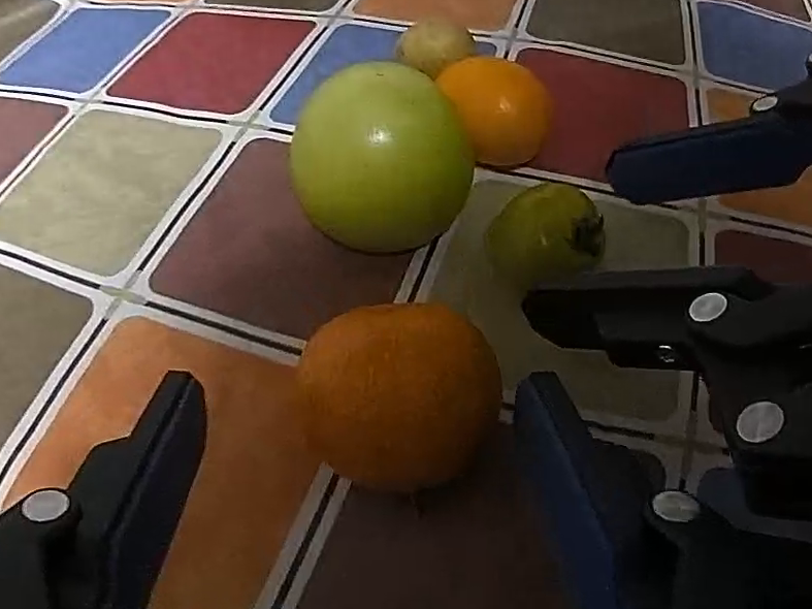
### In a Cartesian frame with y pointing up over the image, would subtracting the y of the small orange at [500, 99] from the y of the larger orange at [397, 384] give a positive or negative number?
negative

### If a portrait-mode effect kept the foreground crisp and blurred the background, which of the larger orange at [397, 384] or the small orange at [500, 99] would end up blurrier?
the small orange

